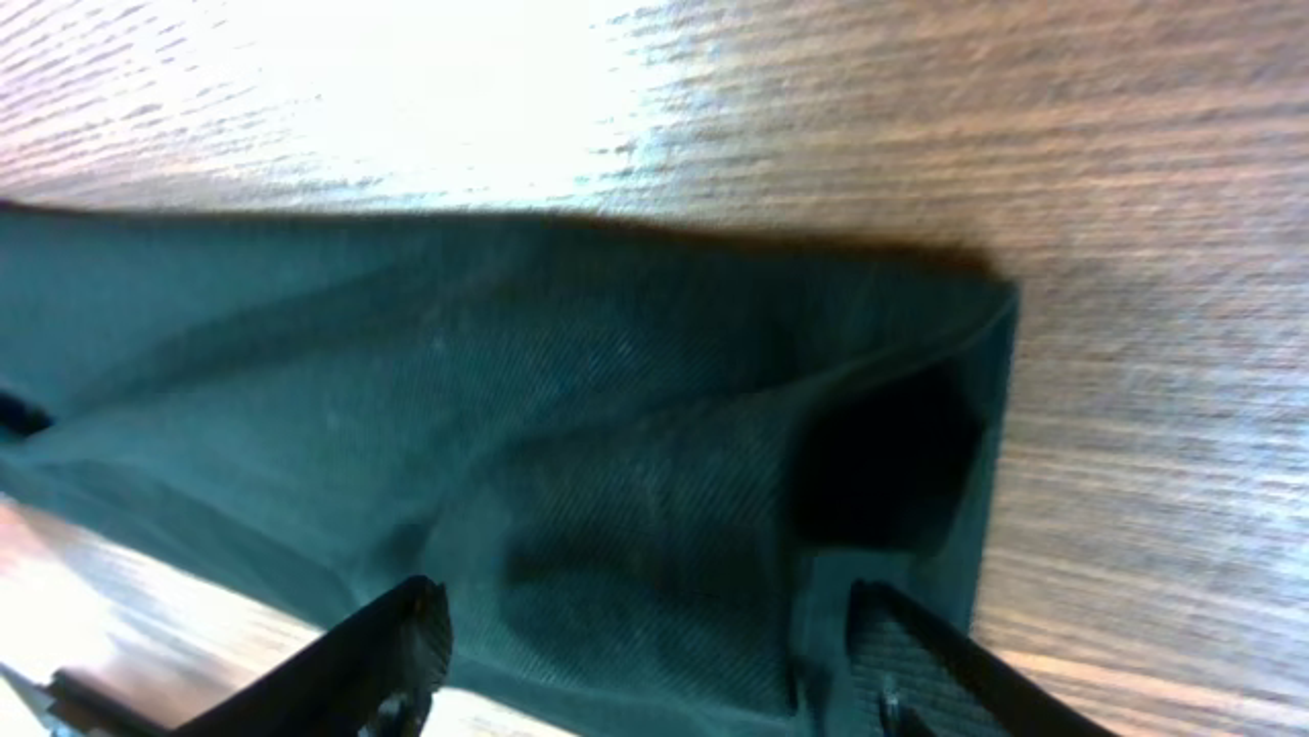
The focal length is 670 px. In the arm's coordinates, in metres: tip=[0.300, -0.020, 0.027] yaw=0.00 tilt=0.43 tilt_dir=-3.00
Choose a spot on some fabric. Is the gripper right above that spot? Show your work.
Fabric: at (639, 428)
Going straight down, the gripper lands at: (671, 569)
Error right in the picture: about -0.012 m
Error up in the picture: about 0.014 m
Picture right, in the arm's axes = (cos(yaw), sin(yaw)) = (cos(0.00), sin(0.00)) = (1.000, 0.000)
Picture up, in the arm's axes = (-sin(yaw), cos(yaw)) = (0.000, 1.000)
Move = error right * picture right + error up * picture up = -0.012 * (1.000, 0.000) + 0.014 * (0.000, 1.000) = (-0.012, 0.014) m
New position = tip + move = (0.300, -0.020) + (-0.012, 0.014) = (0.288, -0.006) m
Length of the move = sqrt((-0.012)^2 + 0.014^2) = 0.018 m
Lined up (within 0.02 m)? 0.018 < 0.02, so yes
